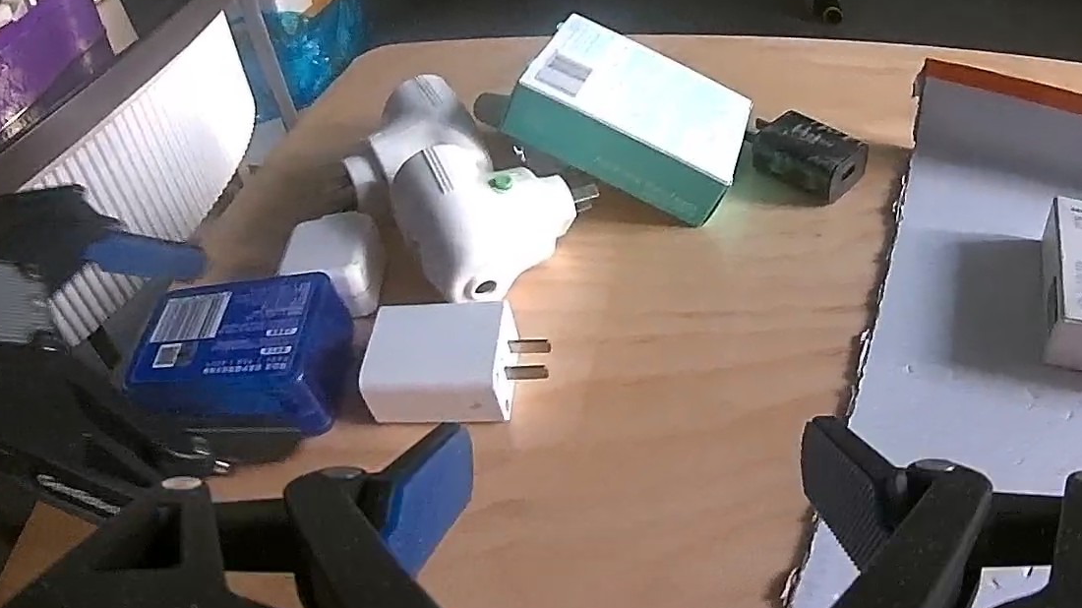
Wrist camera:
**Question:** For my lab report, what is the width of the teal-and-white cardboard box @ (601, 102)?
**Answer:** Close to 9.3 cm.

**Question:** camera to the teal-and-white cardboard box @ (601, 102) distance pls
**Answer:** Somewhere near 29.0 cm.

